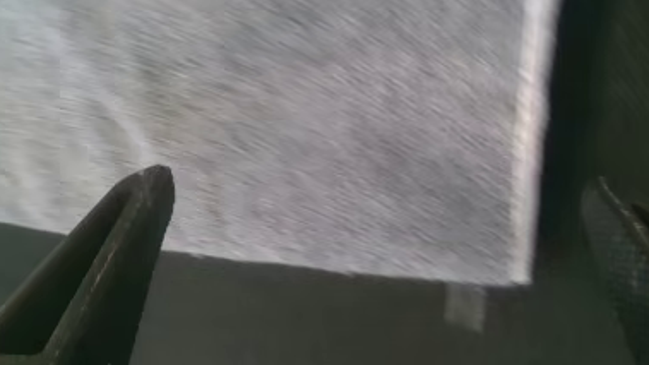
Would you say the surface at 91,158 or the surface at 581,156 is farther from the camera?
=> the surface at 91,158
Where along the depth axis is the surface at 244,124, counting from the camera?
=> approx. 201 mm
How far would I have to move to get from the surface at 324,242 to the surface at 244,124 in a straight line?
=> approx. 53 mm
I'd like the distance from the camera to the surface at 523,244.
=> approx. 177 mm
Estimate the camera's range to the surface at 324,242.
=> approx. 211 mm
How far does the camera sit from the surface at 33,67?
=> approx. 224 mm
